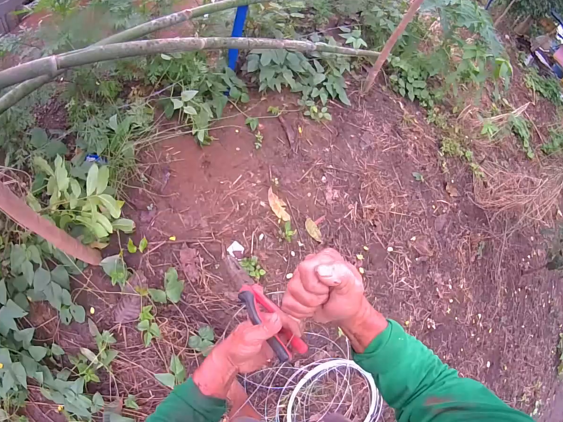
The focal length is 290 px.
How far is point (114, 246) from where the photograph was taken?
1064 mm

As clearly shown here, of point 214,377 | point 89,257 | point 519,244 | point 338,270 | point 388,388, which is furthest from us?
point 519,244

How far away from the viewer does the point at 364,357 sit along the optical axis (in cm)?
32.2

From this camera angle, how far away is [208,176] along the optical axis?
53.04 inches

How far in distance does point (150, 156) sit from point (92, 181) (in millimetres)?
517

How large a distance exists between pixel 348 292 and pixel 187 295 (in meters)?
1.01

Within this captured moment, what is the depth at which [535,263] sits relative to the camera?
206.9cm

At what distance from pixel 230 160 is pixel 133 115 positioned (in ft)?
1.72

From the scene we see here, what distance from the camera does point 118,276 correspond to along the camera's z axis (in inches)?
39.41

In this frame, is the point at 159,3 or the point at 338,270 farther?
the point at 159,3

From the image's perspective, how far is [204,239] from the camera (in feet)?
4.16

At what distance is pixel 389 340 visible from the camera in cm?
31.5

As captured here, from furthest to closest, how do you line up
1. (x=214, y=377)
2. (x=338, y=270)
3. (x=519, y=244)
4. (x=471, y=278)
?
1. (x=519, y=244)
2. (x=471, y=278)
3. (x=214, y=377)
4. (x=338, y=270)

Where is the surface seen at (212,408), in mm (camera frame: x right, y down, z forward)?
(-96, 269, 324)

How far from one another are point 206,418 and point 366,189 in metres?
1.51

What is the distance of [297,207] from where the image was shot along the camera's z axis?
1.47m

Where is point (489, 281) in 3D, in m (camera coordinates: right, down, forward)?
(1.600, 0.527, 1.769)

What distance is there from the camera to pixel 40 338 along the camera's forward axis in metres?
0.81

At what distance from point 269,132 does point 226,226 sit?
564 millimetres

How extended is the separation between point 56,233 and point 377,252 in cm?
148.4

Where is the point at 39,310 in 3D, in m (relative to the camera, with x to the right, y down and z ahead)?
(-1.039, 0.410, 0.865)

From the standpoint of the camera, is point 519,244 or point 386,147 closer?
point 386,147

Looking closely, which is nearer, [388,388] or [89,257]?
[388,388]
